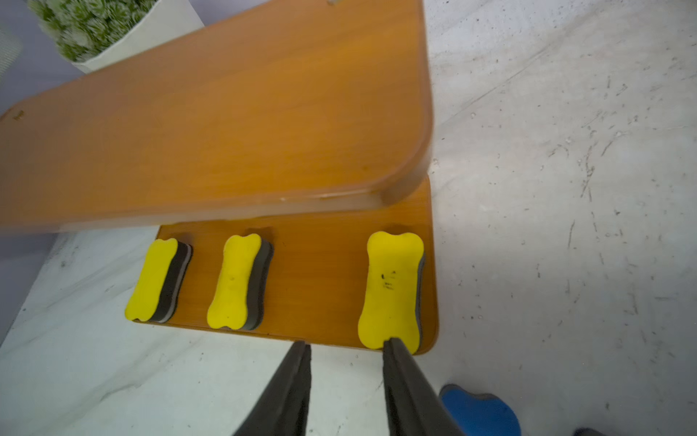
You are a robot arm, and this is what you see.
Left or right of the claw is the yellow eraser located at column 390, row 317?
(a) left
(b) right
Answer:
(b)
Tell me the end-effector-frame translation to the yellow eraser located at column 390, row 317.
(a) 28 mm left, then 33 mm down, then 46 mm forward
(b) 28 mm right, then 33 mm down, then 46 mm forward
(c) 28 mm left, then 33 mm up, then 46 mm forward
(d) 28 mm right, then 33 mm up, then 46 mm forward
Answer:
(b)
